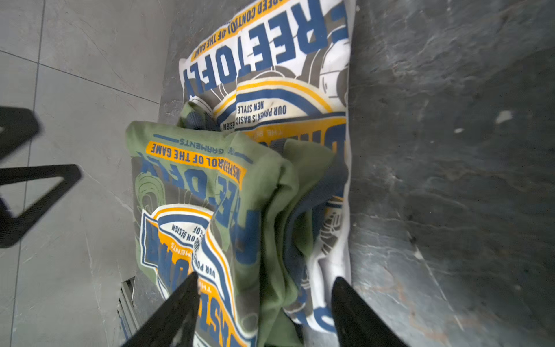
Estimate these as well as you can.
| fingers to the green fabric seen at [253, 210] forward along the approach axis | 1.5 centimetres |
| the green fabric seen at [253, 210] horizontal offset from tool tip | Left by 0.5 centimetres |
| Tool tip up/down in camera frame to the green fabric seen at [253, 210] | Up |
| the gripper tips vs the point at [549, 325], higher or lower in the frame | Higher |
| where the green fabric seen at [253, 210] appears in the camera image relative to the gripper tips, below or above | Above |
